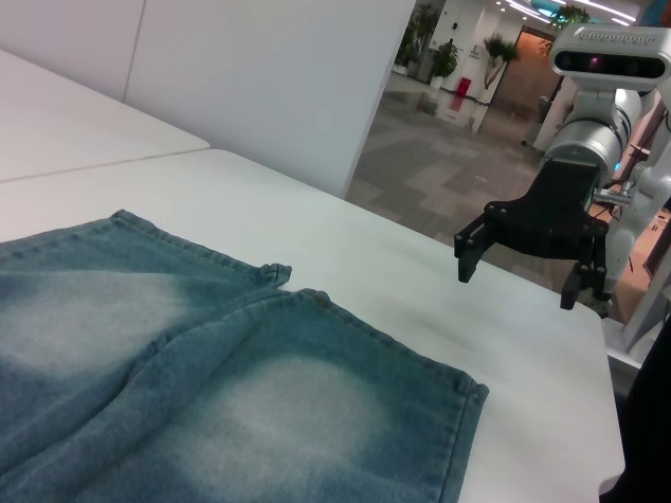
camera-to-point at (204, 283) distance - 21.0 inches
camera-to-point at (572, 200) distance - 20.4 inches
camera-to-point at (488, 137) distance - 243.3 inches
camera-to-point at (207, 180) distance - 31.8 inches
